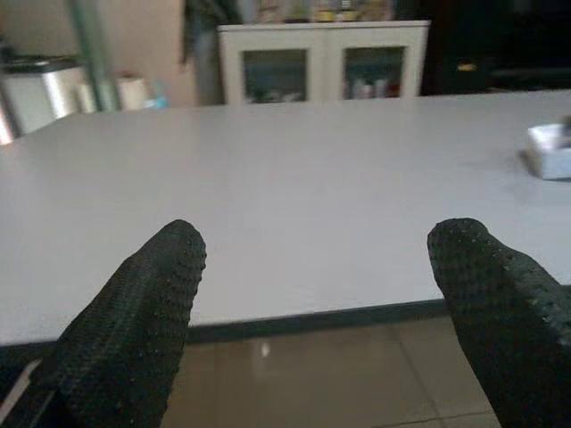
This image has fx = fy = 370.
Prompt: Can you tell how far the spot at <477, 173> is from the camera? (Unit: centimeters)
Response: 41.9 centimeters

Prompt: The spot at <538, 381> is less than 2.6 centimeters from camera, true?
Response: no

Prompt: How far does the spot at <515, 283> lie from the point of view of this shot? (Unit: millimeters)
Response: 69 millimeters

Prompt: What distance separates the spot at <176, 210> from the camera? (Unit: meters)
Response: 0.358 meters

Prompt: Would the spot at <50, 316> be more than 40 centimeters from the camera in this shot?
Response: no

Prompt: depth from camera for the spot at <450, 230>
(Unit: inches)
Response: 3.7 inches

